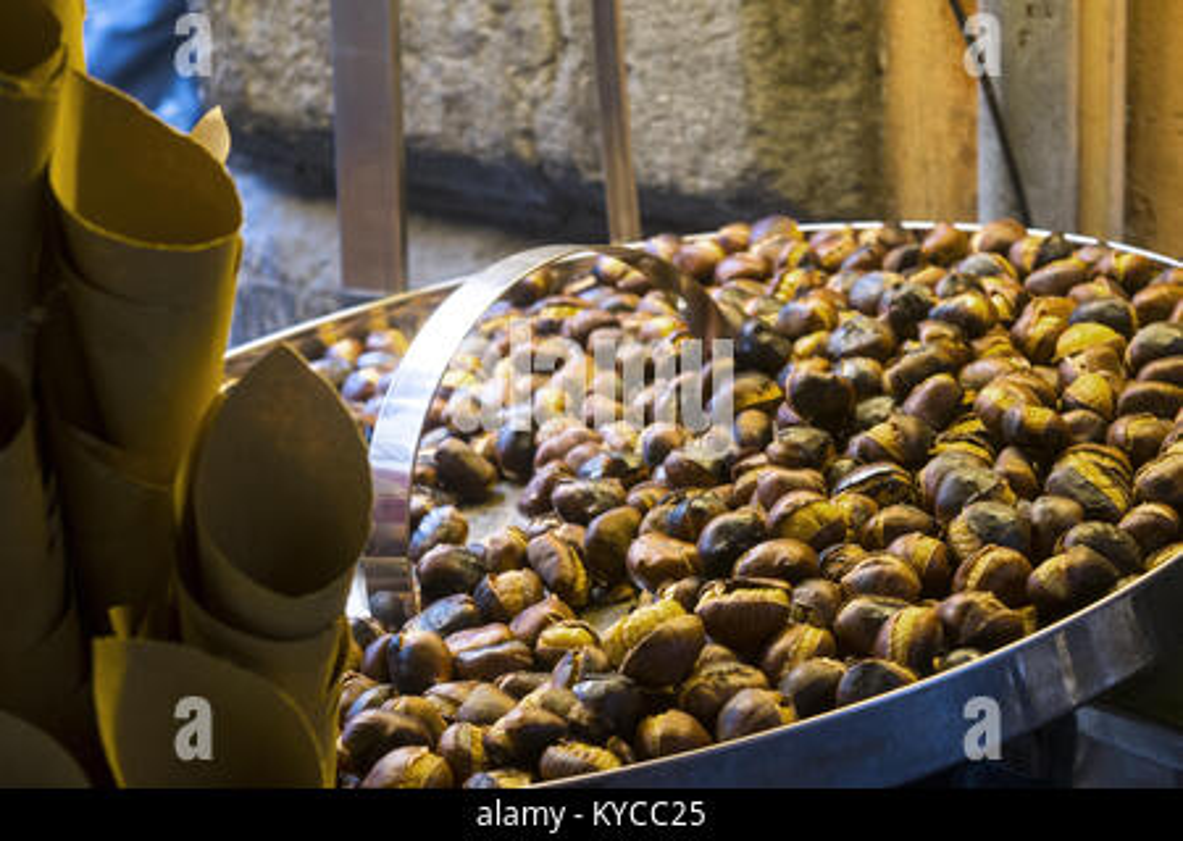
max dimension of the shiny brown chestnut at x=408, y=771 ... 33 millimeters
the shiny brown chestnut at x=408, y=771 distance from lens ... 881 millimeters
